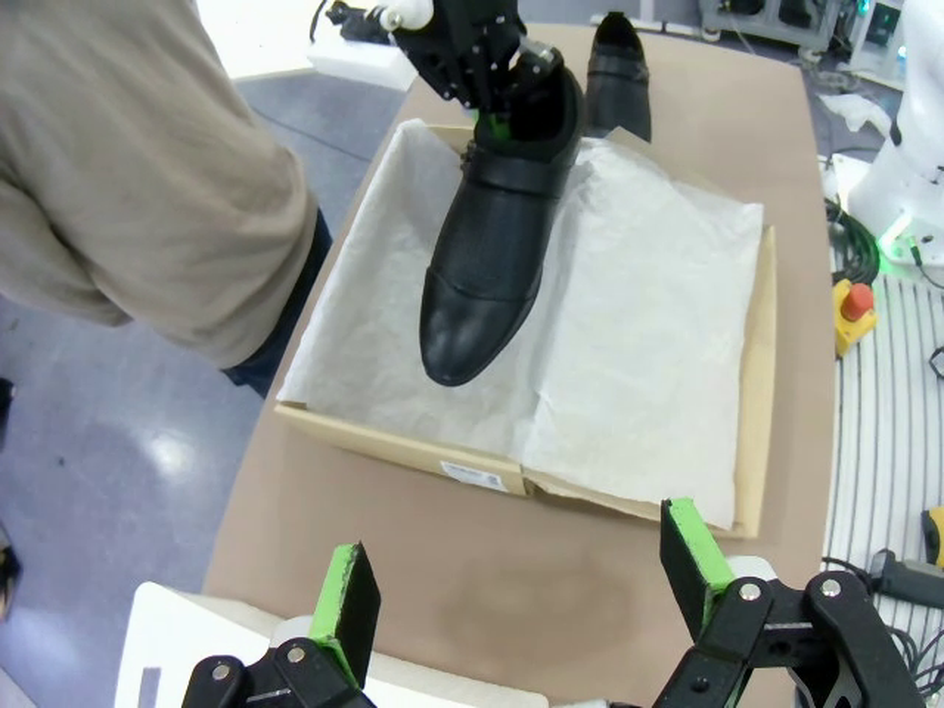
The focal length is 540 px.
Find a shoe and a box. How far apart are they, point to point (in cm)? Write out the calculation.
Shoe: at (483, 276), depth: about 36.6 cm
Box: at (477, 468), depth: about 39.5 cm
Offset in the image plane: about 13.8 cm
Depth offset = 39.5 - 36.6 = 2.9 cm
Total distance = sqrt(offset in the image plane^2 + depth offset^2) = sqrt(13.8^2 + 2.9^2) = 14.1 cm
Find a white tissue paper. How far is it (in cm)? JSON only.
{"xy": [611, 397], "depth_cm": 41.6}
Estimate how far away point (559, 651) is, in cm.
42.7
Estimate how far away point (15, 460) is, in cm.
180.0
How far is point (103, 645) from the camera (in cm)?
144.2
